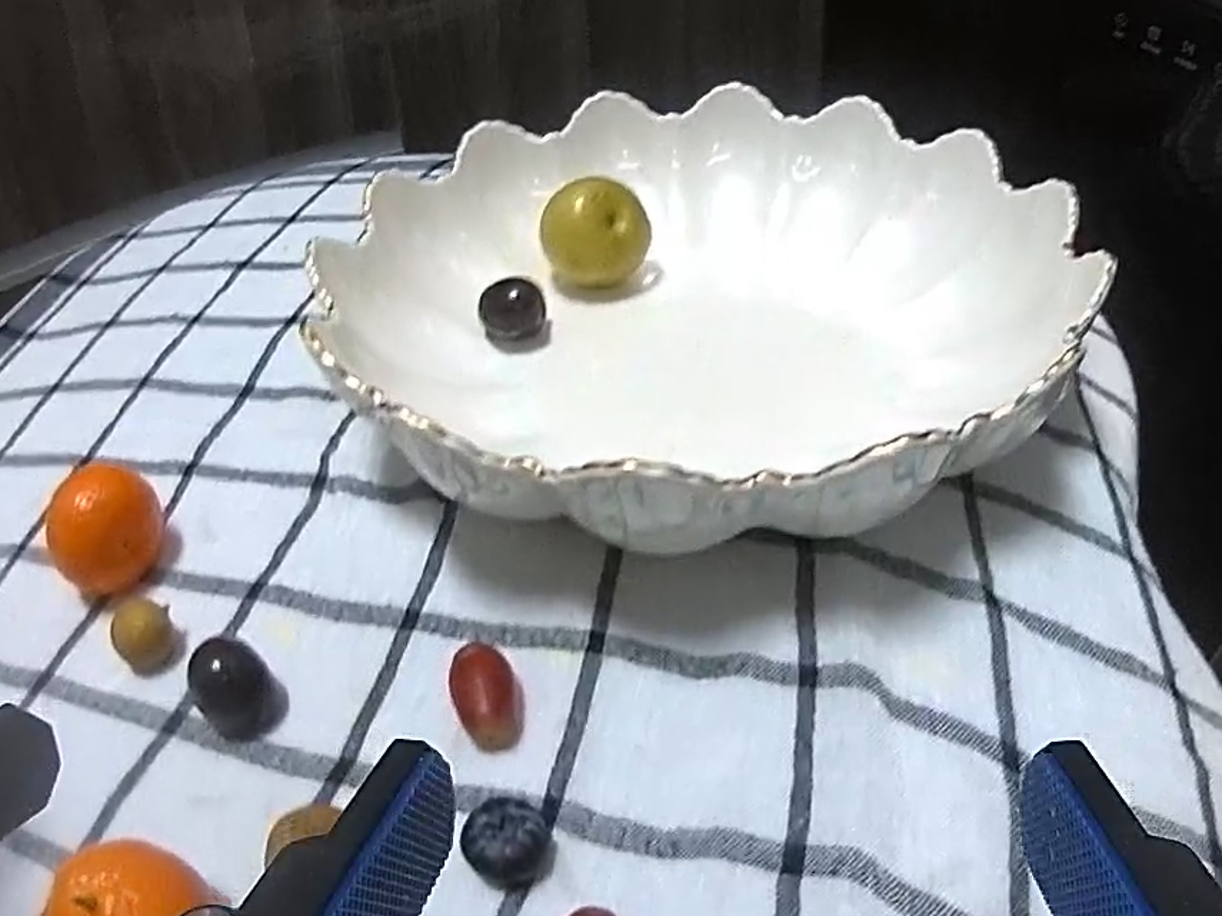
Query: Suppose a laser rangefinder on the camera measures both. Which reflection returns sooner, the blueberry near column 506, row 839 or the dark grape near column 513, row 309?
Result: the blueberry
Query: If a lidar swept both from the same distance, which of the blueberry near column 506, row 839 or the green fruit near column 595, row 230 would it hit with fewer beams?
Result: the blueberry
Query: Subtracting the camera distance of the blueberry near column 506, row 839 from that of the dark grape near column 513, row 309, is the result positive or negative?
Result: positive
